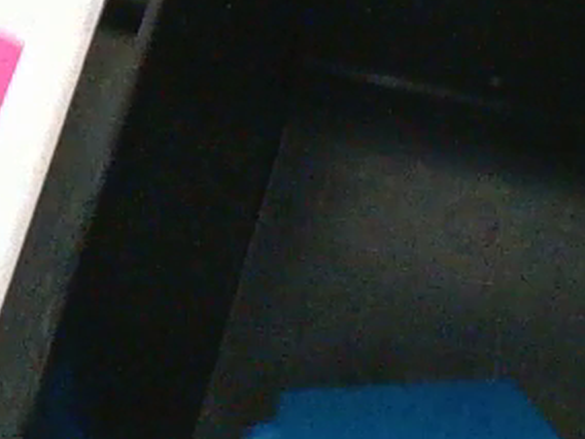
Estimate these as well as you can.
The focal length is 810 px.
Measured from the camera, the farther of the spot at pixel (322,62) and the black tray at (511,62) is the spot at pixel (322,62).
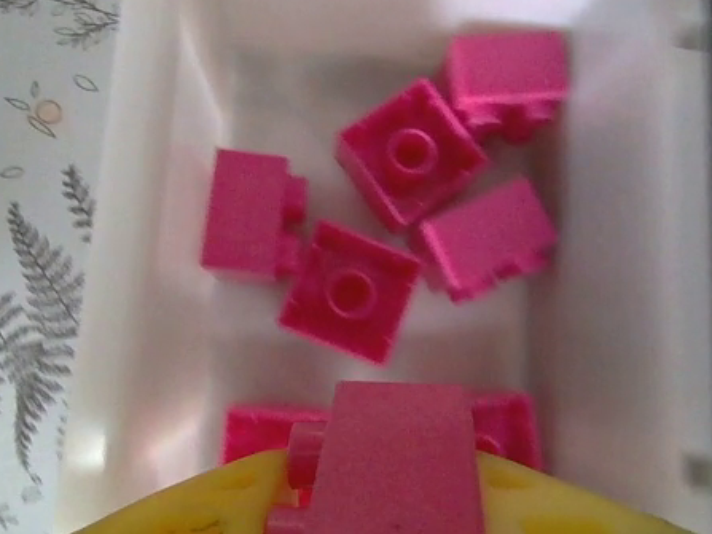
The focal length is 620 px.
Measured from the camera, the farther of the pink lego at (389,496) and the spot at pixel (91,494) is the spot at pixel (91,494).
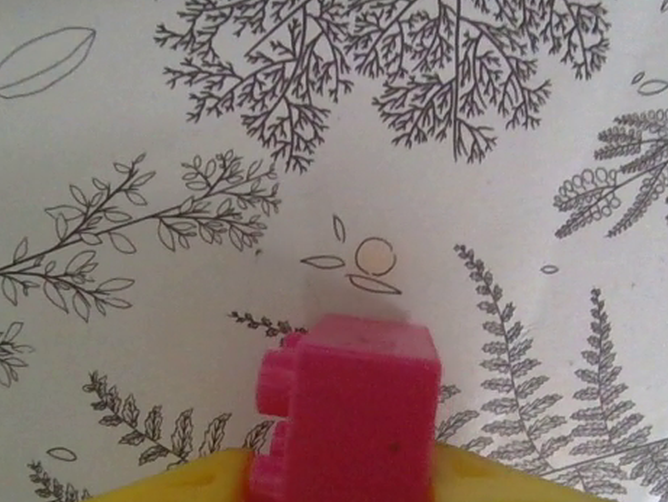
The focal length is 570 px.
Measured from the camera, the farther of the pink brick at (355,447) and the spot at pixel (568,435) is the spot at pixel (568,435).
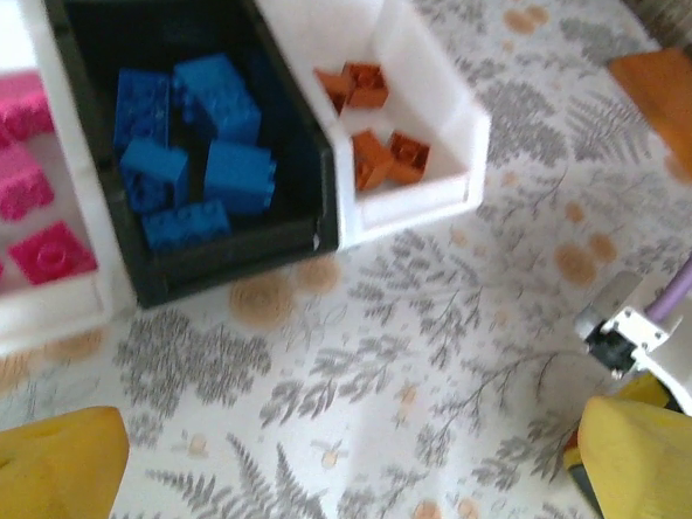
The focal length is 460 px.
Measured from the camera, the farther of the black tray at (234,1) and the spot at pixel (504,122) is the spot at pixel (504,122).
